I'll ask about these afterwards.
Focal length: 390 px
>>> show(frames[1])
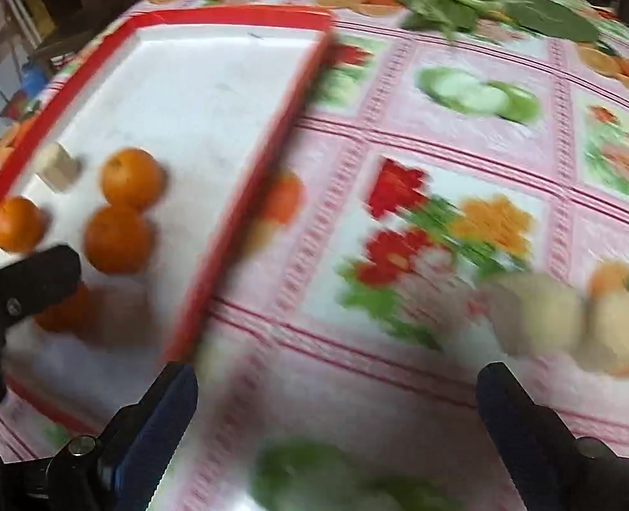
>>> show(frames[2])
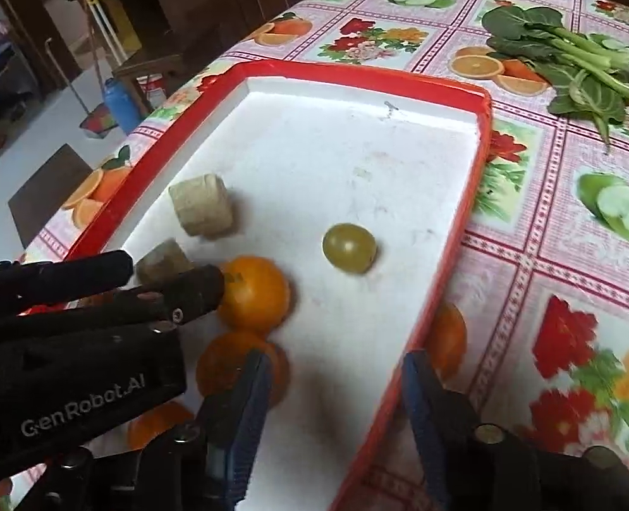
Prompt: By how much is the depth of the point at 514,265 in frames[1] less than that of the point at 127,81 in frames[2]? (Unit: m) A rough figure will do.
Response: 1.13

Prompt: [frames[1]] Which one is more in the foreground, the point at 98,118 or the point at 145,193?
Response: point at 145,193

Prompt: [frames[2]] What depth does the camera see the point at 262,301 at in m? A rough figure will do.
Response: 0.17

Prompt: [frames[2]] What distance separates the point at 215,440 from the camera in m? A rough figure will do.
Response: 0.08

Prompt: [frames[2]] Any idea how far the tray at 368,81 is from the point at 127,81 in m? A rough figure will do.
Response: 1.43

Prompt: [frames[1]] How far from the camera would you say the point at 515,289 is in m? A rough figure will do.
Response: 0.13

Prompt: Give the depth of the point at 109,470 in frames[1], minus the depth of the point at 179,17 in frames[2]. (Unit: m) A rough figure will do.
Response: -1.23

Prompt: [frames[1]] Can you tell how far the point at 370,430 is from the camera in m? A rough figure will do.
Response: 0.14

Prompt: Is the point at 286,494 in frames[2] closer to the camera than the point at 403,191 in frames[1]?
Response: Yep

